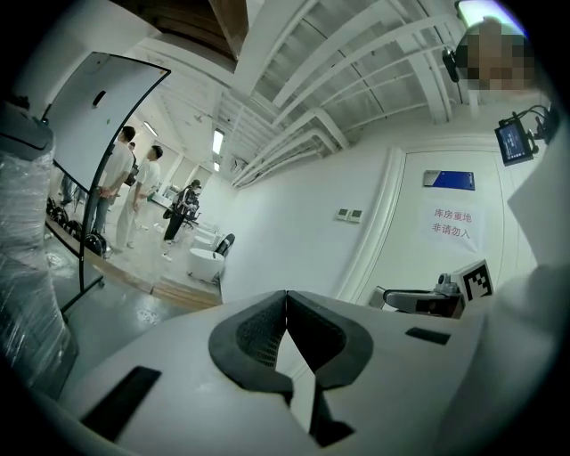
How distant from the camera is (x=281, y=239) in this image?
53.44 inches

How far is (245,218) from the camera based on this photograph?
8.865ft

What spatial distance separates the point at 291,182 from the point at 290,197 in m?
0.32

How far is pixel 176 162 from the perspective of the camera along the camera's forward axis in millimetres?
3194

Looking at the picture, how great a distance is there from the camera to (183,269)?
83.30 inches

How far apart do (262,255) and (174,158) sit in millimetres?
4137

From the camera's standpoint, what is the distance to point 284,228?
1.42 m

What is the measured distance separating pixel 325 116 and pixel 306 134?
301mm

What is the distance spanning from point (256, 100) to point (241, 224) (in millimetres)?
2172

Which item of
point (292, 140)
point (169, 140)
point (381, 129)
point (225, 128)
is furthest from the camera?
point (169, 140)

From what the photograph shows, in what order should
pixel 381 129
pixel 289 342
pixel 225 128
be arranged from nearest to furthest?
pixel 289 342 < pixel 381 129 < pixel 225 128

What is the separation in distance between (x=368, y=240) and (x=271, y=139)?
1.93m

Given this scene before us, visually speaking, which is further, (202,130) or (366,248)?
(202,130)

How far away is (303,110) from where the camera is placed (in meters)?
1.09

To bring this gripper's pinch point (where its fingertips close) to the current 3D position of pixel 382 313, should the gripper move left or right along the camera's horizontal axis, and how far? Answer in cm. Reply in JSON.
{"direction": "right", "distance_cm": 4.6}

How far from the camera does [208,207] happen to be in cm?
398.4

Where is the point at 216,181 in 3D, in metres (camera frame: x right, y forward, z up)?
(-2.155, 3.934, 1.374)

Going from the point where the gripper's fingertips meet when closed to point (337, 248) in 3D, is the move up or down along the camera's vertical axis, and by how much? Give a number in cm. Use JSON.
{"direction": "down", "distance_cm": 10.0}

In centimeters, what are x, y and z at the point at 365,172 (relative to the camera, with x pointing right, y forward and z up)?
(61.9, 90.7, 39.9)

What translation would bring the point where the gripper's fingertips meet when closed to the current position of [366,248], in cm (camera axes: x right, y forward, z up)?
(44.8, 57.1, -7.9)

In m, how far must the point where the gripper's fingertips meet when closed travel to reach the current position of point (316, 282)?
0.81

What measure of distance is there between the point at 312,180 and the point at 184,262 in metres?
2.82

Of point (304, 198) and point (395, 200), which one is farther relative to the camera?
point (304, 198)

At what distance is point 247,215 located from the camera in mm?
2681

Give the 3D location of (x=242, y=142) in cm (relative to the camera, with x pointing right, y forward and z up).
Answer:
(-78.1, 223.4, 153.6)

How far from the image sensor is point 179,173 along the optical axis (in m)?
3.31

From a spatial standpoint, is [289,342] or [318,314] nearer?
[318,314]
